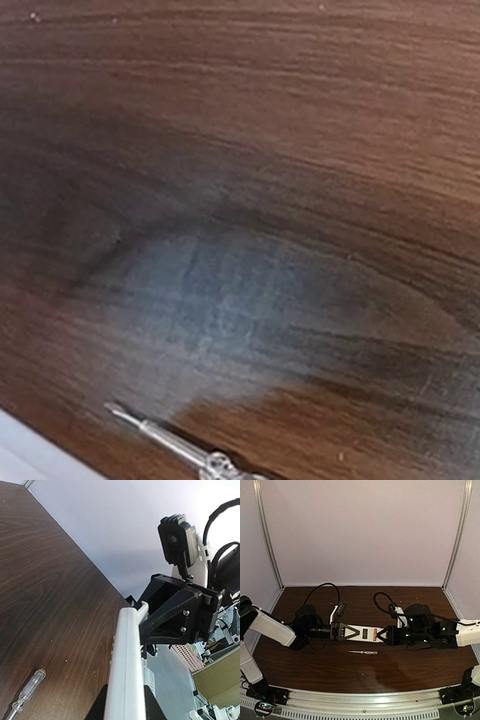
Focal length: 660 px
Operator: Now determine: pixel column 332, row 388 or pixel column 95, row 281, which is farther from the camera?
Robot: pixel column 95, row 281
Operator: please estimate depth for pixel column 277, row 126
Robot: 30.7 centimeters
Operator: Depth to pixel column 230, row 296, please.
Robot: 27.9 centimeters
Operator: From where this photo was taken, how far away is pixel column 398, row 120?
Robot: 28.3 centimeters
